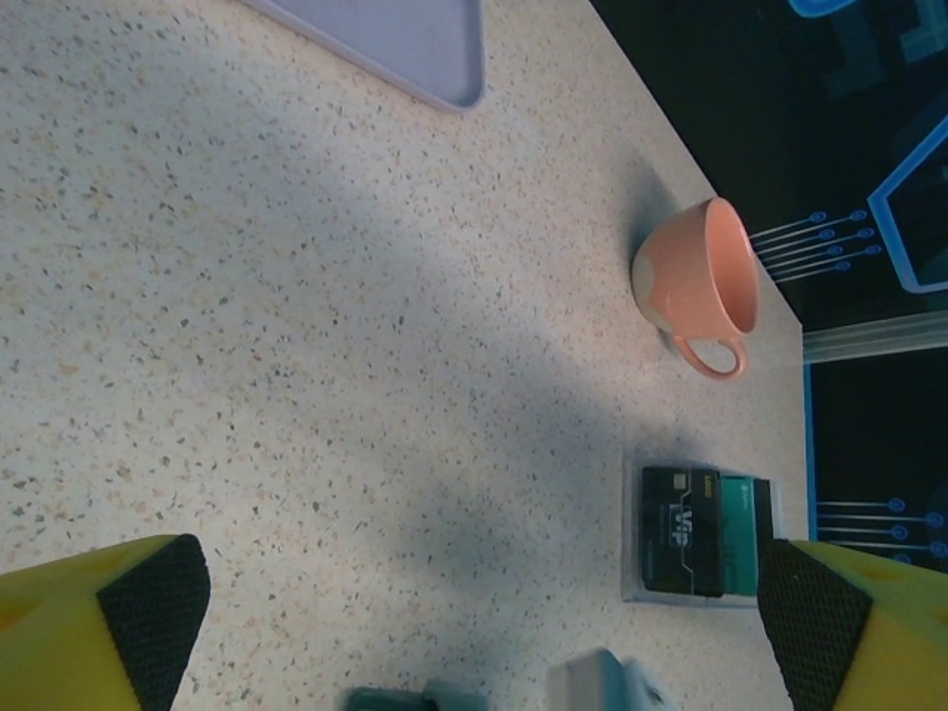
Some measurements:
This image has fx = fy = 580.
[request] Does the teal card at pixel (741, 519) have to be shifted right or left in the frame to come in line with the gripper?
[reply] Left
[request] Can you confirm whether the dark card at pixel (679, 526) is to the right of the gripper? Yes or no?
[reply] Yes
